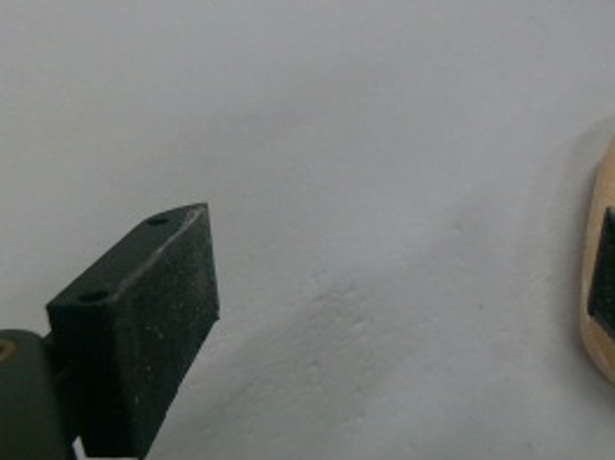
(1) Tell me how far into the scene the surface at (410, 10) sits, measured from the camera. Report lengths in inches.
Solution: About 7.5 in.
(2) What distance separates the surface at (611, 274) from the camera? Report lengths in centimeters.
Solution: The depth is 9.0 cm.
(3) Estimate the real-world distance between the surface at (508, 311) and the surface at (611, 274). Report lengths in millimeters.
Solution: Looks like 50 mm.
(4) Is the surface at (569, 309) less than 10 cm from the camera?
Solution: no
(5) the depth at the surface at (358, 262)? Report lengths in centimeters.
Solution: Approximately 14.6 cm.
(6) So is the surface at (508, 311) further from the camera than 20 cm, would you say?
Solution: no
